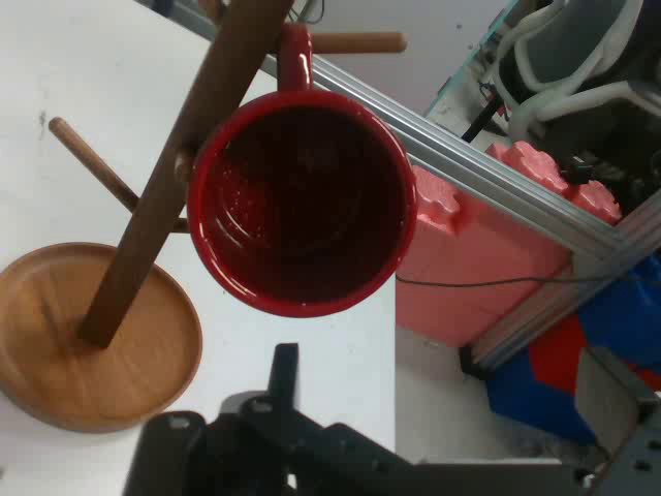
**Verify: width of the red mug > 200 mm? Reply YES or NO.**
NO.

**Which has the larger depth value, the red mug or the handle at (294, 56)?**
red mug

